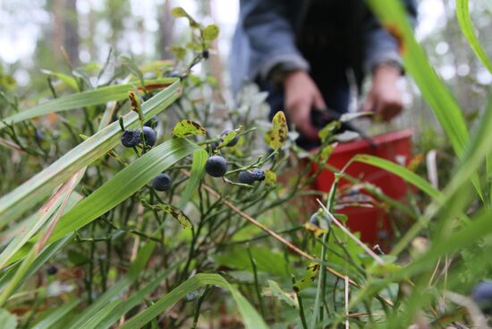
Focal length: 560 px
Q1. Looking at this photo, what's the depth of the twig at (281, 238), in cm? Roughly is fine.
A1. 33 centimetres.

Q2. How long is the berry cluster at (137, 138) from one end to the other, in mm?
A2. 17 millimetres.

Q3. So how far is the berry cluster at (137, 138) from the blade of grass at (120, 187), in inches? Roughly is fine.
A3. 1 inch.

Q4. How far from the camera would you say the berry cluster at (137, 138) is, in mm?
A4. 270 millimetres.

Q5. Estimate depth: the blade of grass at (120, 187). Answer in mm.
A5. 262 millimetres.

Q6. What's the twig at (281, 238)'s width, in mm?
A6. 3 millimetres.

